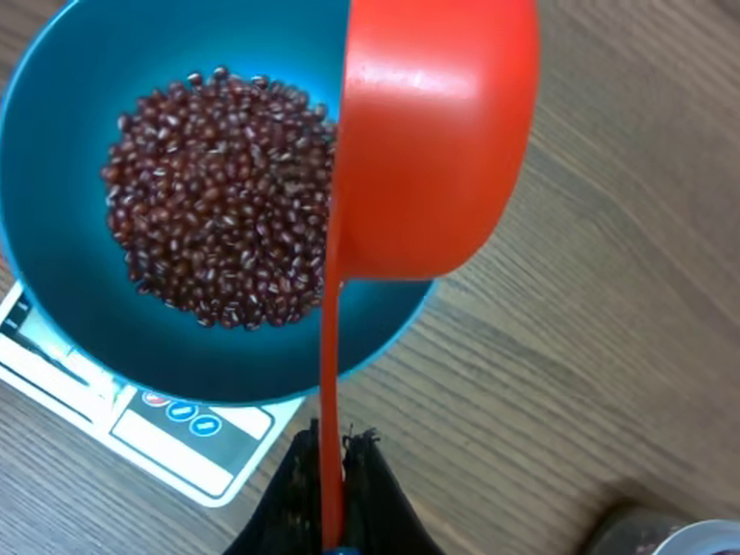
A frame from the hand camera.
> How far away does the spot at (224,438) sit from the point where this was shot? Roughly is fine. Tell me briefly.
The spot at (224,438) has a depth from the camera of 0.25 metres.
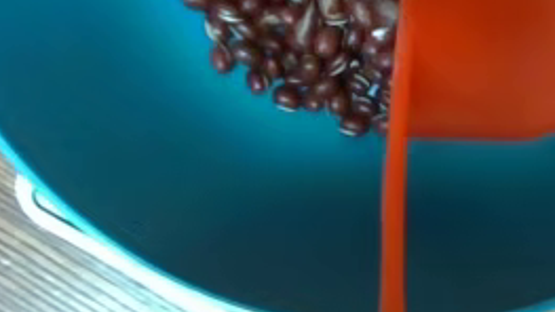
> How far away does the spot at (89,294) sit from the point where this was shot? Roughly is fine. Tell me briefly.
The spot at (89,294) has a depth from the camera of 0.26 metres.
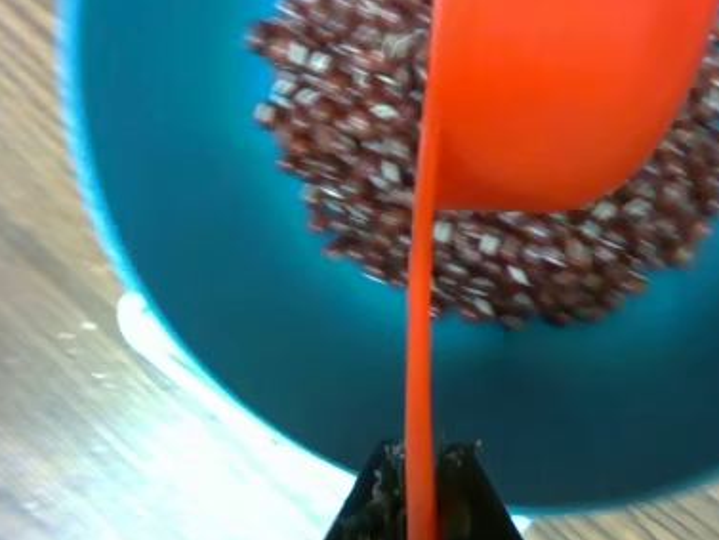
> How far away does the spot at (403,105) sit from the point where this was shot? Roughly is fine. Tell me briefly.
The spot at (403,105) has a depth from the camera of 0.15 metres.
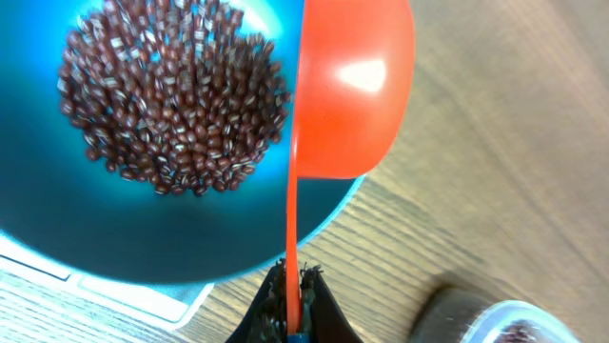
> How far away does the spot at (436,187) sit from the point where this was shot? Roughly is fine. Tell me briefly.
The spot at (436,187) has a depth from the camera of 0.28 metres.
